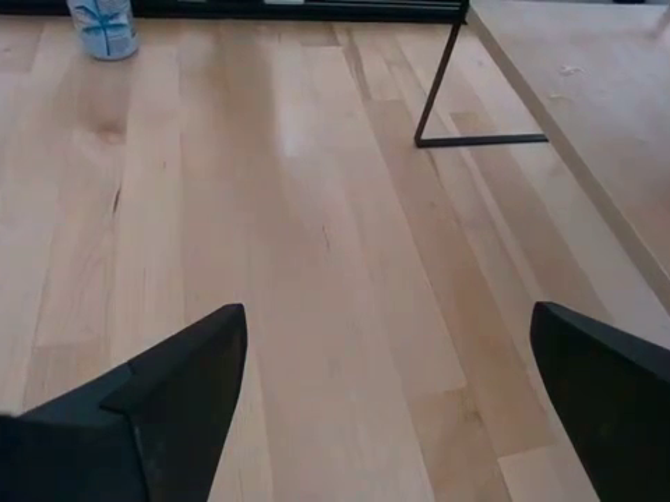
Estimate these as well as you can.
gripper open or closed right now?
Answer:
Open
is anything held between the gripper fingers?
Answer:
No, nothing held
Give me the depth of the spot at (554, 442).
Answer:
~29.6 centimetres.
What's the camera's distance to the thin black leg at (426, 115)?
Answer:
~43.1 centimetres.
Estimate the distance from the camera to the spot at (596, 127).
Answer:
~26.3 centimetres.
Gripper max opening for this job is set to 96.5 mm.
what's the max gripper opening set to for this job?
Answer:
96.5 mm
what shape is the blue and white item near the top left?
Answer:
Cylindrical, like a can
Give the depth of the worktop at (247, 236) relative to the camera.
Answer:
~36.4 centimetres.
